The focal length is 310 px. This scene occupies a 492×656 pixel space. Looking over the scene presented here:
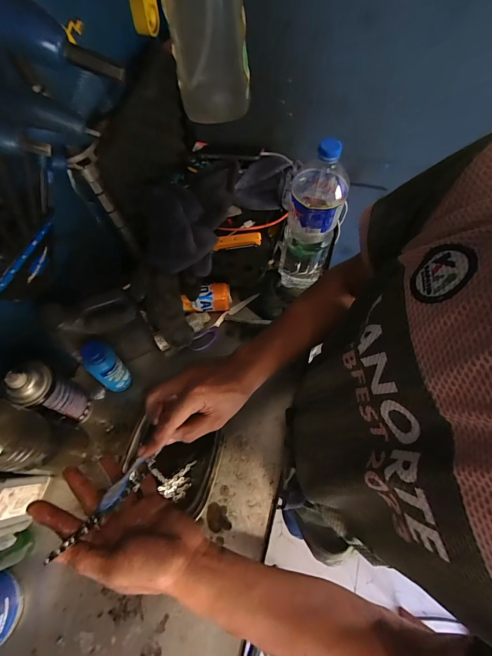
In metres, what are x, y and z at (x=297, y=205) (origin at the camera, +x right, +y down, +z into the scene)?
(0.080, -0.192, 0.487)

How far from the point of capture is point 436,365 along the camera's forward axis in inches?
8.62

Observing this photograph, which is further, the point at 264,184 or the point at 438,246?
the point at 264,184

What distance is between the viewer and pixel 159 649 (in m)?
0.435

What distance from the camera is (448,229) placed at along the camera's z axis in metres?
0.234

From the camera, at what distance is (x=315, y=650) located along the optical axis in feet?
0.939

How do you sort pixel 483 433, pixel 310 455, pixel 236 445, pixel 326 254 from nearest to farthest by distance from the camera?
pixel 483 433, pixel 310 455, pixel 236 445, pixel 326 254

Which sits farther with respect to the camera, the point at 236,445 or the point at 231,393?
the point at 236,445

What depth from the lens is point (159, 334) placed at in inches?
23.27

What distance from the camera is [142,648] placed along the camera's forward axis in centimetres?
43.7

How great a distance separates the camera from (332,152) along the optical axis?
421mm

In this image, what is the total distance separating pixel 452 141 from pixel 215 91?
2.268 feet

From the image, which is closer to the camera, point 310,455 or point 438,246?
point 438,246

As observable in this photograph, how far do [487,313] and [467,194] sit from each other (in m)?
0.093

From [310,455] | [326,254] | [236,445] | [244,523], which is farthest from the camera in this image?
[326,254]

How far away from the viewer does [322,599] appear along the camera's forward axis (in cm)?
32.3

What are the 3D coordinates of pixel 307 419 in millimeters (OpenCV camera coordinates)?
(84, 124, 423)

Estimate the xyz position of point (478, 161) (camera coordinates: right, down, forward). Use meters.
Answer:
(0.166, -0.119, 0.223)

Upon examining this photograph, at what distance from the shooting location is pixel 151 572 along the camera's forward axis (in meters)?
0.282

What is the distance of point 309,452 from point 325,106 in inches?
30.05

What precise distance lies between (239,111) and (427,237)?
0.191 m

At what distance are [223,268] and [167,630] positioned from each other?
0.590 meters

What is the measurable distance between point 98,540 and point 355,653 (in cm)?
26.6
